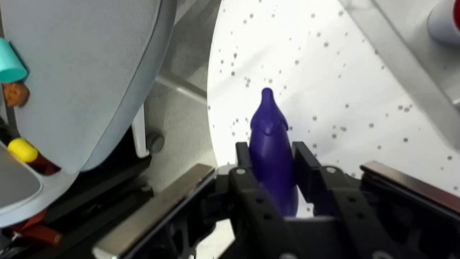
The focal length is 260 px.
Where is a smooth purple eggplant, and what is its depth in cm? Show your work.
Location: (271, 158)
Edge pixels: (250, 156), (291, 150)
Span in the image = sqrt((291 - 250)**2 + (156 - 150)**2) = 41 px
True span ~ 2.4 cm
Distance = focal length * true span / span in the image = 260 * 2.4 / 41 = 15.2 cm
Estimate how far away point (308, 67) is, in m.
0.198
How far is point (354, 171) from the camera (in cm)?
20.5
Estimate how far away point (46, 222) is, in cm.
59.7
